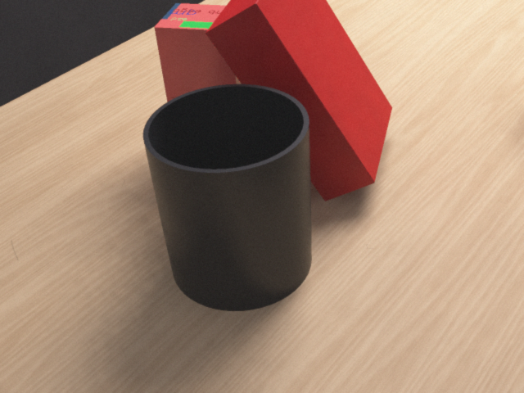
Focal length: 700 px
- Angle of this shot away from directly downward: 53°
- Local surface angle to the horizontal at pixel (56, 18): 90°
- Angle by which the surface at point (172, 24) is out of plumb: 89°
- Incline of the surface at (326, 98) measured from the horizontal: 59°
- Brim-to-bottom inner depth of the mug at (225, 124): 3.9 in
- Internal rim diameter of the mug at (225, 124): 3.4 in
